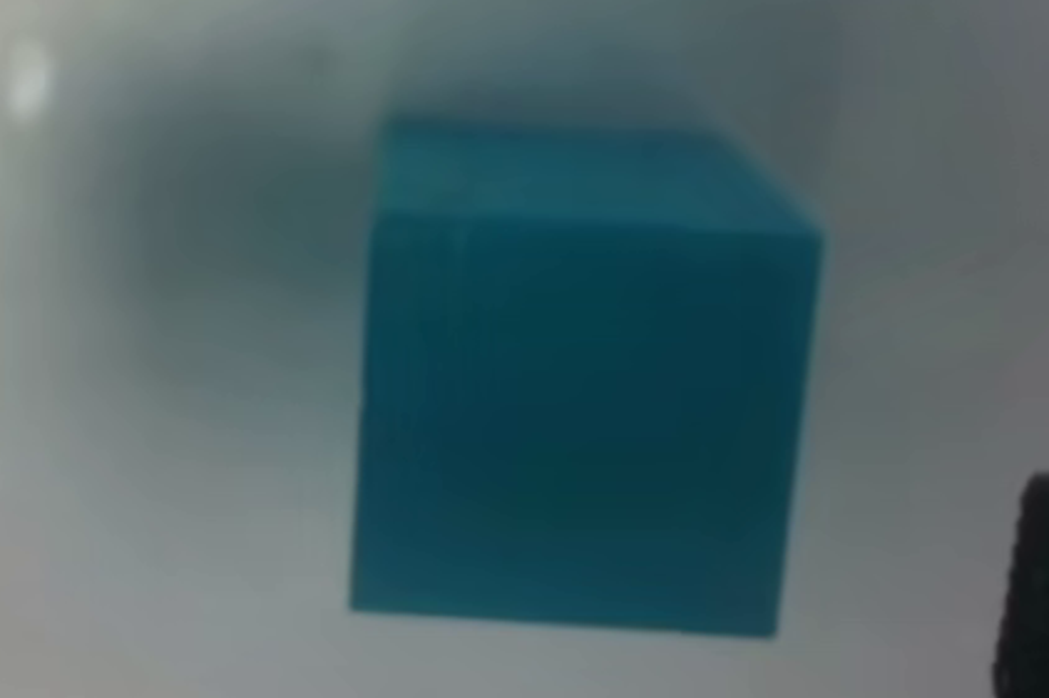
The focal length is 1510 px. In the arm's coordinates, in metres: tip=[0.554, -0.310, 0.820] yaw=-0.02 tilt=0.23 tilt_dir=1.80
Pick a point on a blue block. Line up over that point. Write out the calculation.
Blue block: at (592, 299)
Going straight down, the gripper lands at: (400, 494)
Offset right in the image ≈ 0.017 m
Offset up in the image ≈ 0.018 m
Image right, in the arm's axes = (cos(yaw), sin(yaw)) = (cos(-0.02), sin(-0.02)) = (1.000, -0.020)
Image up, in the arm's axes = (-sin(yaw), cos(yaw)) = (0.020, 1.000)
Move = offset right × image right + offset up × image up = 0.017 × (1.000, -0.020) + 0.018 × (0.020, 1.000) = (0.017, 0.018) m
Goal = tip + move = (0.554, -0.310) + (0.017, 0.018) = (0.571, -0.292) m
Length of the move = √(0.017² + 0.018²) = 0.025 m
Lined up to begin with (within 0.02 m)? 0.025 ≥ 0.02, so no
